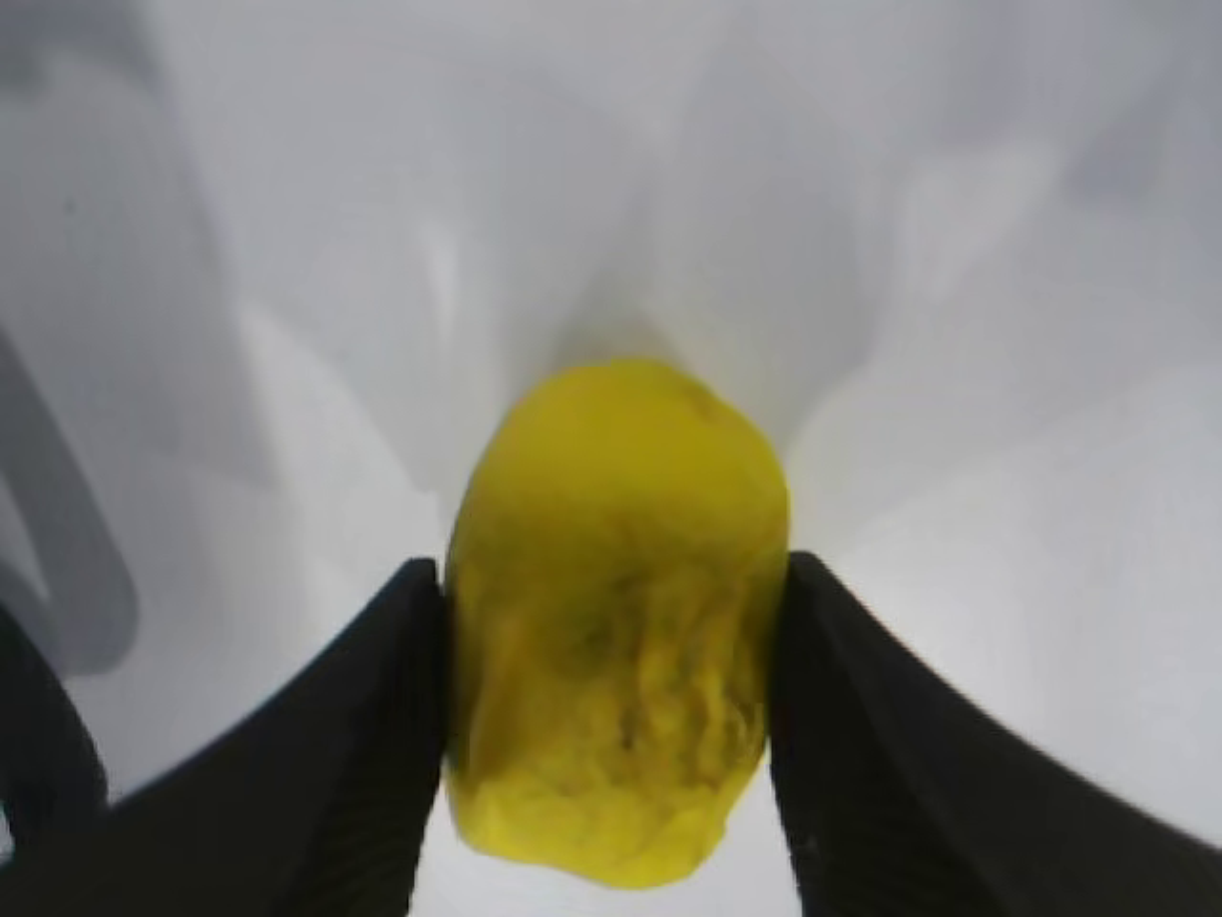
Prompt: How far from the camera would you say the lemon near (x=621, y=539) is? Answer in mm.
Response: 107 millimeters

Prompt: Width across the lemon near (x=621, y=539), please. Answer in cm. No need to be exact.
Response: 4 centimeters

